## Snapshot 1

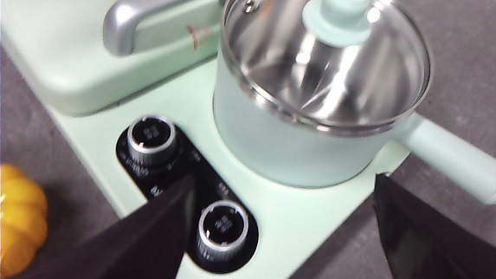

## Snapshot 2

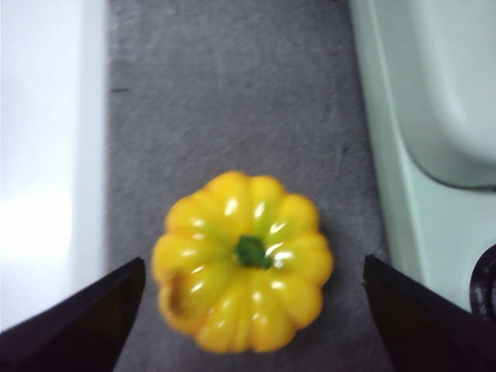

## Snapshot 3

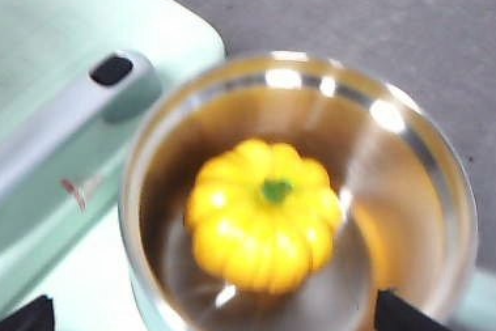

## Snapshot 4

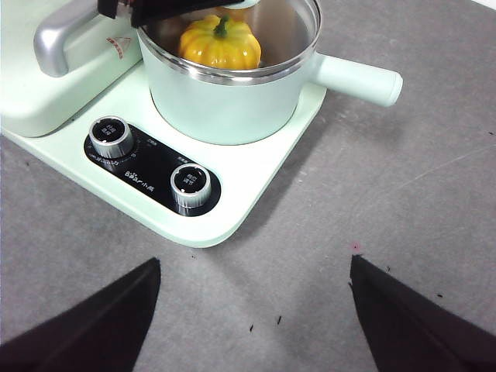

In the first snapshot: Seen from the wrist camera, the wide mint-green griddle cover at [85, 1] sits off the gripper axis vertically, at 26 mm up.
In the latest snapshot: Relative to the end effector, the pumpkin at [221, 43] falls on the left.
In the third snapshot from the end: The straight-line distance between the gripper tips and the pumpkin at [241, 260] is 20 mm.
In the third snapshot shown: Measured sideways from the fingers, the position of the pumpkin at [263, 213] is 25 mm to the right.
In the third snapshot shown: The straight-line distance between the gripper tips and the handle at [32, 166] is 177 mm.
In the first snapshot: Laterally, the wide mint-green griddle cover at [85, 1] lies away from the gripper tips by 167 mm to the left.
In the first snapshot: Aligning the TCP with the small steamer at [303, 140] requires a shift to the right.
